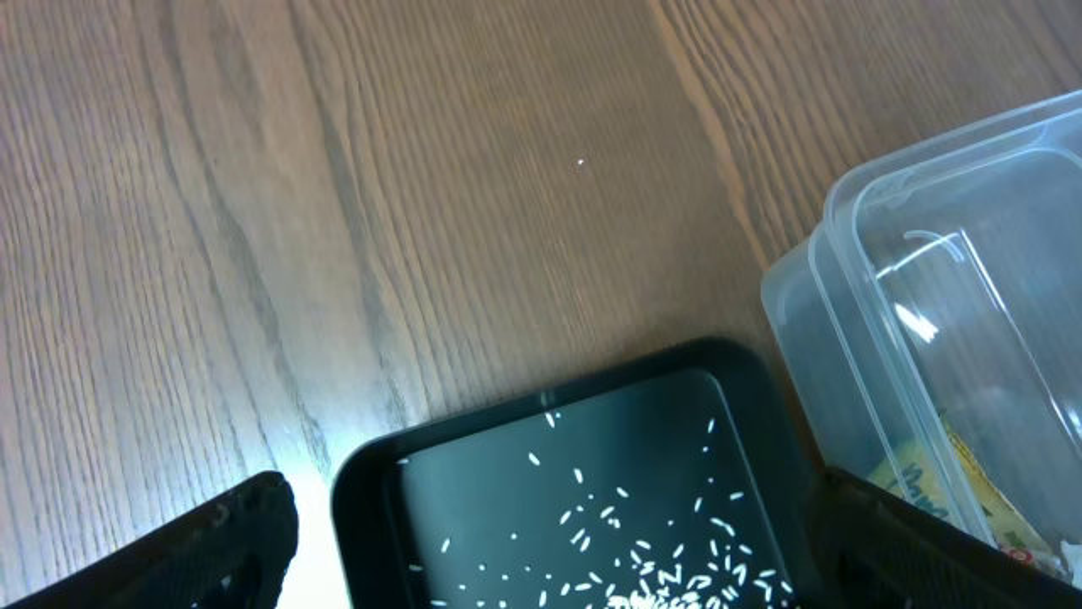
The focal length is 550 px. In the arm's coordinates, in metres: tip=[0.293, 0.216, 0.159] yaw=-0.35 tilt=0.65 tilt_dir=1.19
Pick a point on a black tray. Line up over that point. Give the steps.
Black tray: pixel (445, 482)
Going straight down, the gripper lands at: (533, 447)
Error right in the image ≈ -0.041 m
Error up in the image ≈ -0.016 m
Image right, in the arm's axes = (cos(yaw), sin(yaw)) = (cos(-0.35), sin(-0.35)) = (0.939, -0.343)
Image up, in the arm's axes = (-sin(yaw), cos(yaw)) = (0.343, 0.939)
Move = error right × image right + error up × image up = -0.041 × (0.939, -0.343) + (-0.016) × (0.343, 0.939) = (-0.044, -0.001) m
Target = tip + move = (0.293, 0.216) + (-0.044, -0.001) = (0.249, 0.215) m
Distance to move = √((-0.044)² + (-0.001)²) = 0.044 m
Already lined up (within 0.02 m)? 0.044 ≥ 0.02, so no
